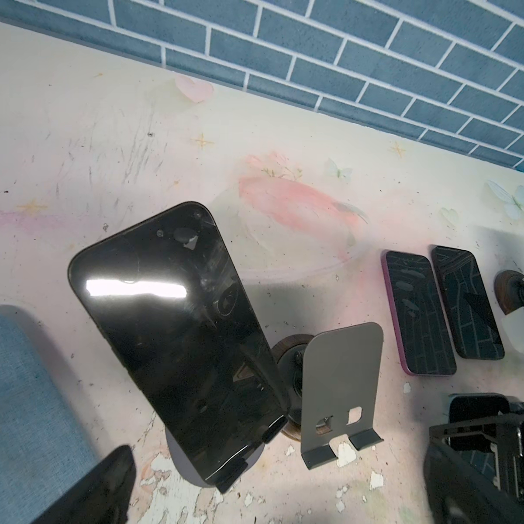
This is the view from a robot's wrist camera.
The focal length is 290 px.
the dark phone at (156, 284) relative to the jaws, all three axes please 5.8 centimetres to the left; 2.4 centimetres up; 6.8 centimetres forward
Tell me which way, left or right, the TCP should go for the grey stand at (342, 357). right
Going 30 centimetres along the direction the fingers point: short of the grey stand at (342, 357) still? no
